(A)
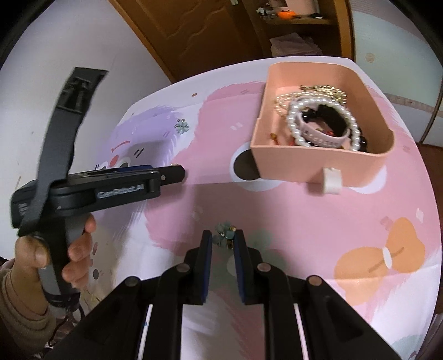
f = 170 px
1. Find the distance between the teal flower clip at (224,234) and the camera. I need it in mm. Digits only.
116
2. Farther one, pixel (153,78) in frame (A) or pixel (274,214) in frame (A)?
pixel (153,78) in frame (A)
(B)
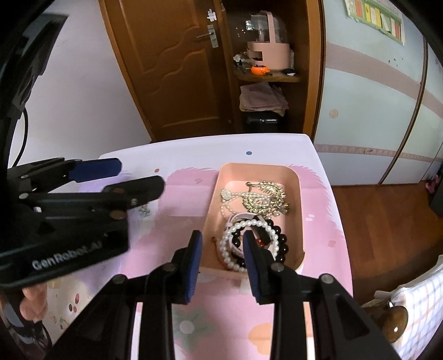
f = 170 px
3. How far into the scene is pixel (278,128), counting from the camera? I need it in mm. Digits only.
970
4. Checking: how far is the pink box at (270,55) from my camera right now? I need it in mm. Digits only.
561
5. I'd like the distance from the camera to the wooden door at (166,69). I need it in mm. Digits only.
1018
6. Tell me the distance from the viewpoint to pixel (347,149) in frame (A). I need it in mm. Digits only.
138
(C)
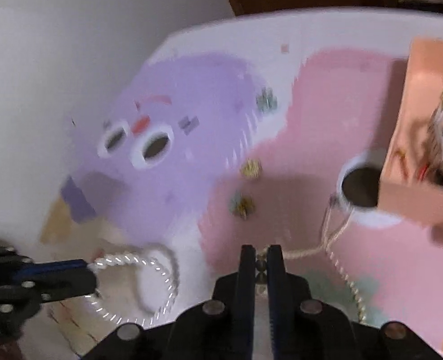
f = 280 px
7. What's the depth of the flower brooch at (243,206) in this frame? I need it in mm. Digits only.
232
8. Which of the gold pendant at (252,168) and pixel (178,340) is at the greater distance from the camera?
gold pendant at (252,168)
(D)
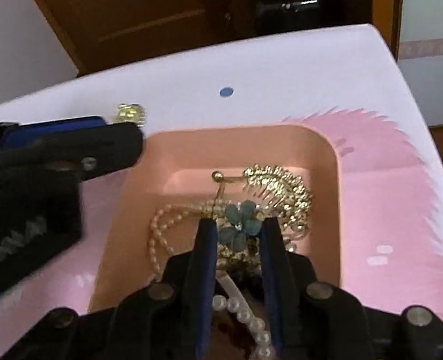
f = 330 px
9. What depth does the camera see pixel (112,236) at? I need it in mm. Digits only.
182
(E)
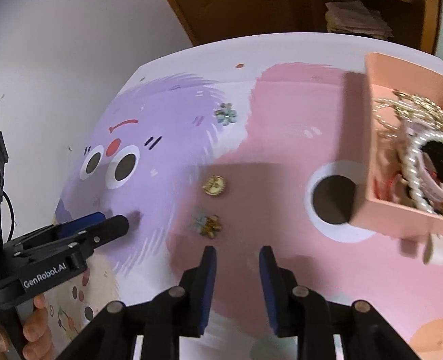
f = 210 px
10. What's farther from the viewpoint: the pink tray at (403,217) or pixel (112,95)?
pixel (112,95)
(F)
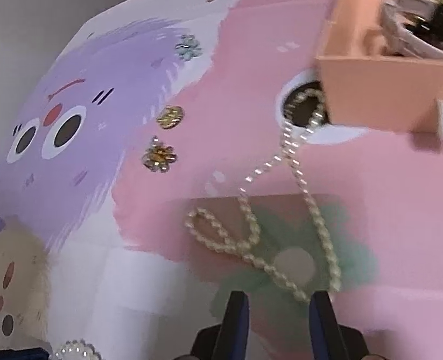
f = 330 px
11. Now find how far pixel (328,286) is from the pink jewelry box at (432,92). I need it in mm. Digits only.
103
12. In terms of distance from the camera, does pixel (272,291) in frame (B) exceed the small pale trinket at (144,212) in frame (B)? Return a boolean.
False
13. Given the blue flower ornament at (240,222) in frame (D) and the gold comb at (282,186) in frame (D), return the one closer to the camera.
blue flower ornament
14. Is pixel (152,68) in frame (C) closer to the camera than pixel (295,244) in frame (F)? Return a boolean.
False
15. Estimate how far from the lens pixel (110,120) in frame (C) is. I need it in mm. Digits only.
438
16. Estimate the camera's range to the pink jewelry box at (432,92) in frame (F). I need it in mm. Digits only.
128
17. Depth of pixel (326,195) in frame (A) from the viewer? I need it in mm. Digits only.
133
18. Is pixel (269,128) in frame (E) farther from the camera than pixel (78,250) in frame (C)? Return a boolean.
False
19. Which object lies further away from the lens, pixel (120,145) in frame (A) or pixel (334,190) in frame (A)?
pixel (120,145) in frame (A)
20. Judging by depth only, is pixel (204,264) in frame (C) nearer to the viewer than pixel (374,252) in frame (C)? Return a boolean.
False
